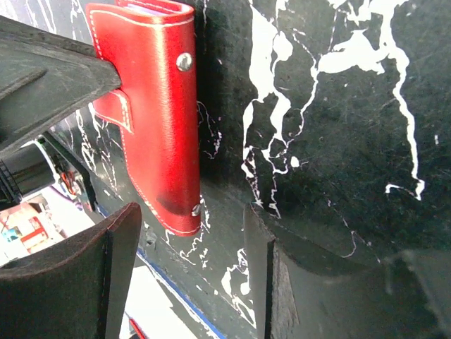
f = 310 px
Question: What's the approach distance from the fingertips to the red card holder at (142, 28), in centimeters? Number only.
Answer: 2.6

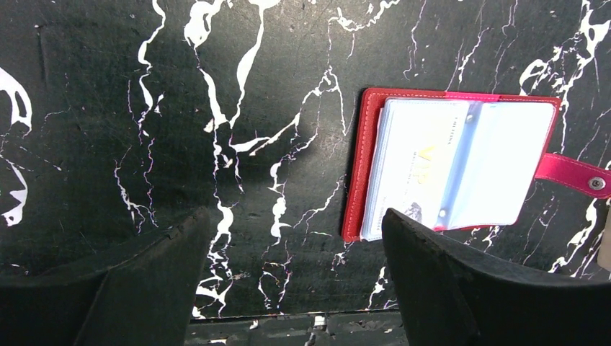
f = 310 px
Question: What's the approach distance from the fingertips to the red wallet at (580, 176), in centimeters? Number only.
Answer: 6.6

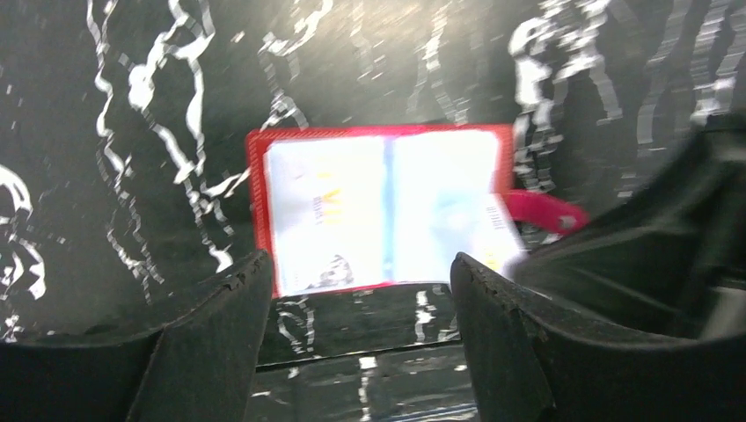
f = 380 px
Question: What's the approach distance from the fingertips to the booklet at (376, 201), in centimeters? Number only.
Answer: 6.9

